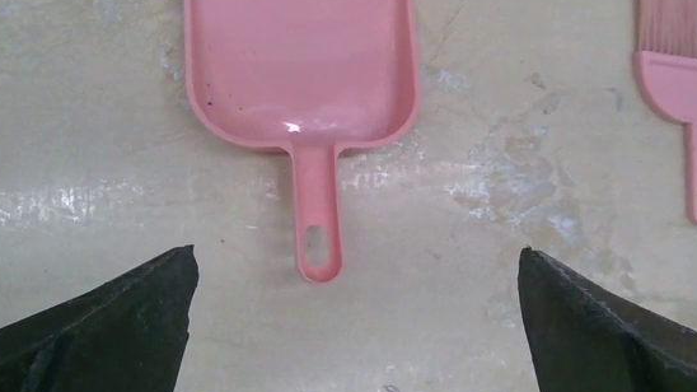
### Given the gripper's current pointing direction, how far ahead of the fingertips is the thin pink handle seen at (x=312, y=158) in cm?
14.4

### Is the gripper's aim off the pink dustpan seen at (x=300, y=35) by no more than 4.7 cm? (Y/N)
N

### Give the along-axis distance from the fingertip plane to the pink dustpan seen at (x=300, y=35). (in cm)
21.9

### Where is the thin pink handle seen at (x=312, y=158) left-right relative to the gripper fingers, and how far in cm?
3.6 to the left

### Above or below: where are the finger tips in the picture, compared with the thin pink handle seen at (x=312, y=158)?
below

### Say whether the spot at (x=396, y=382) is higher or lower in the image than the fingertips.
lower

